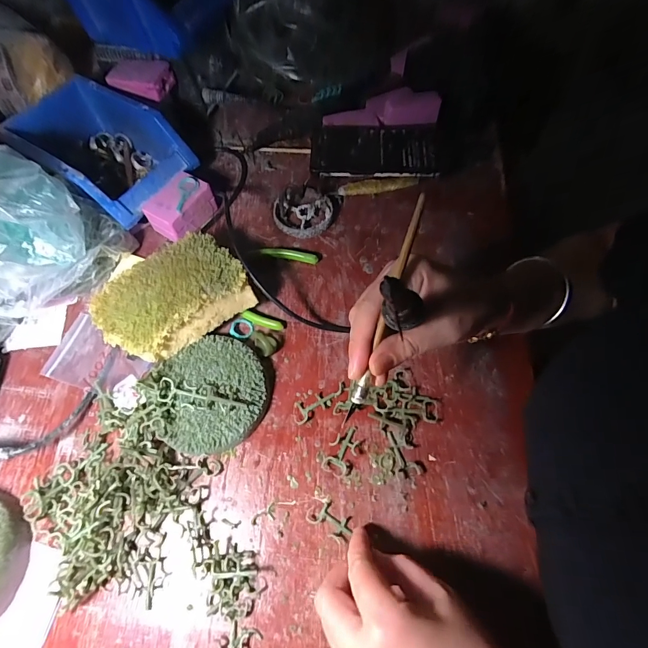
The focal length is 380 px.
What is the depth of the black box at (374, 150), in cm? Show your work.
Edge pixels: (310, 151), (438, 150)
True span: about 16.0 cm
Span in pixels = sqrt((438 - 310)^2 + (151 - 150)^2) = 128 px
Distance from the camera = focal length * true span / span in pixels = 380 * 16.0 / 128 = 47.5 cm
